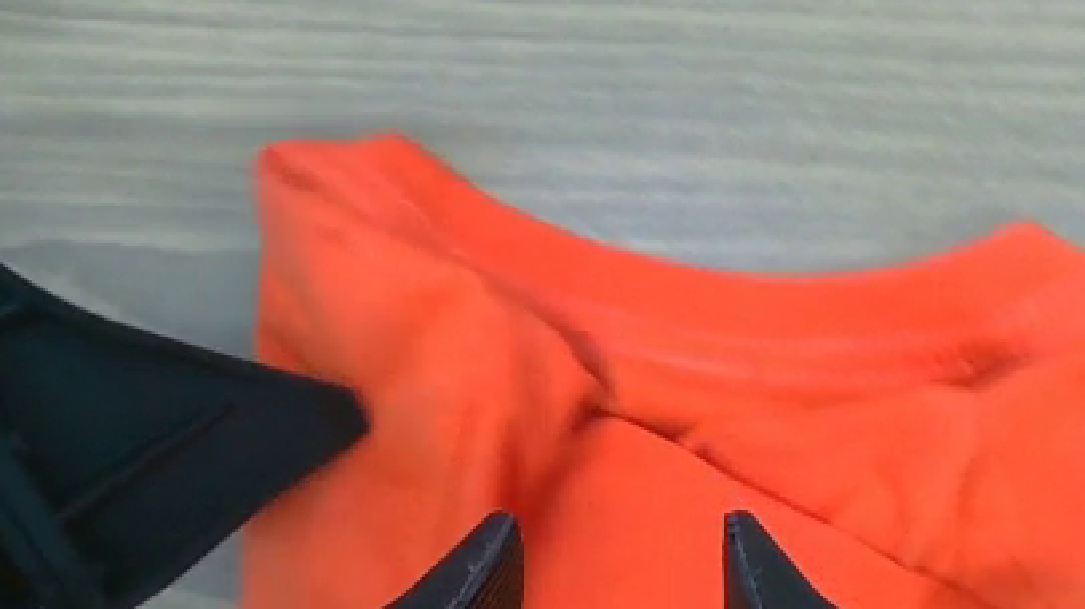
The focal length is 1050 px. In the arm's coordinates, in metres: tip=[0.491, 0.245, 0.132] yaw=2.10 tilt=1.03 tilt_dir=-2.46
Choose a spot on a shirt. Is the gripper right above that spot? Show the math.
Shirt: at (920, 423)
Going straight down, the gripper lands at: (750, 543)
Error right in the image ≈ 0.042 m
Error up in the image ≈ 0.026 m
Image right, in the arm's axes = (cos(yaw), sin(yaw)) = (cos(2.10), sin(2.10)) = (-0.505, 0.863)
Image up, in the arm's axes = (-sin(yaw), cos(yaw)) = (-0.863, -0.505)
Move = error right · image right + error up · image up = 0.042 · (-0.505, 0.863) + 0.026 · (-0.863, -0.505) = (-0.044, 0.023) m
Goal = tip + move = (0.491, 0.245) + (-0.044, 0.023) = (0.447, 0.268) m
Length of the move = √((-0.044)² + 0.023²) = 0.050 m
Lined up (within 0.02 m)? 0.050 ≥ 0.02, so no
